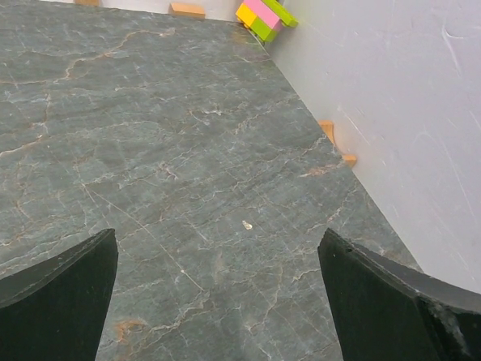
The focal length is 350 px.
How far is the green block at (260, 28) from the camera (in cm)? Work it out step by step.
Actual size ≈ 4.0 cm
Endpoints: (252, 22), (273, 39)
Size in pixels = √((273 - 252)² + (39 - 22)²) = 27 px
Distance from the camera = focal length · actual size / size in pixels = 350 · 4.0 / 27 = 51.9 cm
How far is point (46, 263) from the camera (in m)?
0.104
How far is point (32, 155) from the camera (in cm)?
28.2
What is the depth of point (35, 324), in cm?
8.3
